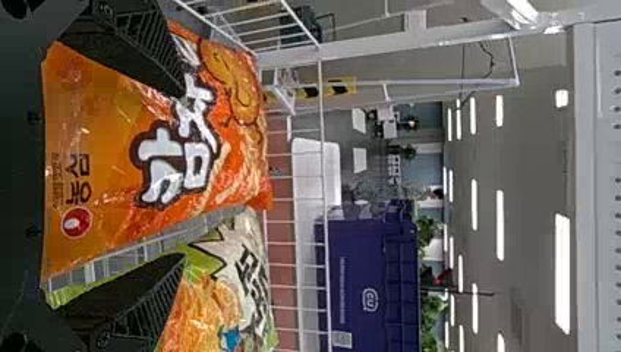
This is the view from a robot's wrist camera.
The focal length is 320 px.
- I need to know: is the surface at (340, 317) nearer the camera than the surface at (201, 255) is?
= No.
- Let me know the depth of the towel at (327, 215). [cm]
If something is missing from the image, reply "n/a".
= n/a
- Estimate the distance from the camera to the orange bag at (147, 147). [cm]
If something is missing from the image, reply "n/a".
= 17.8
